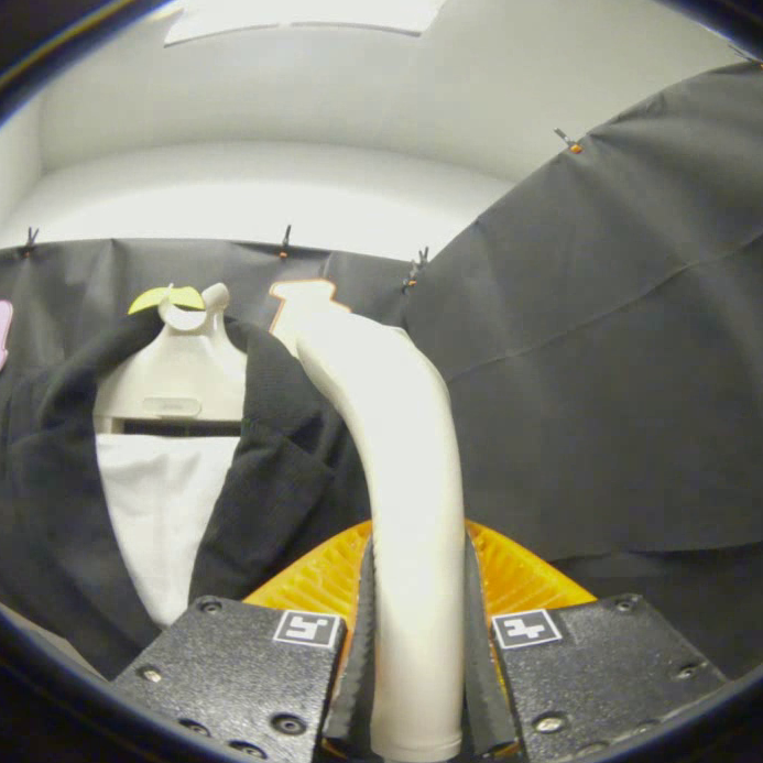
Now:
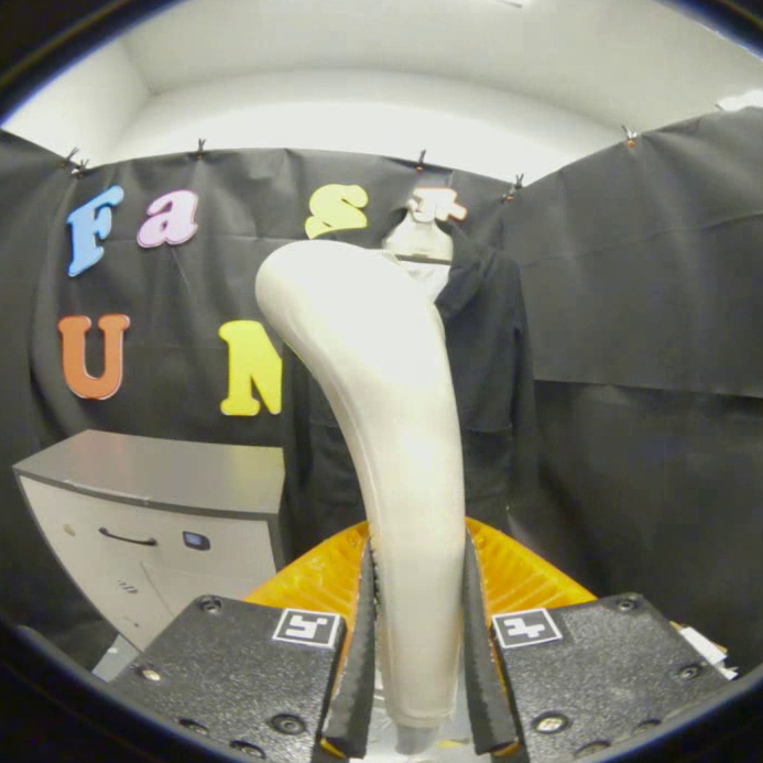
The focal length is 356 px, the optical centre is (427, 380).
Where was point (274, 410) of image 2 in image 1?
hidden
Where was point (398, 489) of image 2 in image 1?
moved
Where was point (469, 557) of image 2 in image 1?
on the gripper
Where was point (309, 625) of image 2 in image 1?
on the gripper
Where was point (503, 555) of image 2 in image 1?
on the gripper
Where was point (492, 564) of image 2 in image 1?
on the gripper
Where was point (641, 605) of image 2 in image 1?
on the gripper
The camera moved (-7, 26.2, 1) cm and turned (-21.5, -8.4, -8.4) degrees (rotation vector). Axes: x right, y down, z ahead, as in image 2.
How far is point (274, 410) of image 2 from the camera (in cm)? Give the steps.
Same point in image 1: hidden, so can't triangulate
Depth by eye ≈ 68.9 cm
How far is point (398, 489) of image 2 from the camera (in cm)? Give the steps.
Same point in image 1: it moved, so can't triangulate
Depth by eye ≈ 10.9 cm
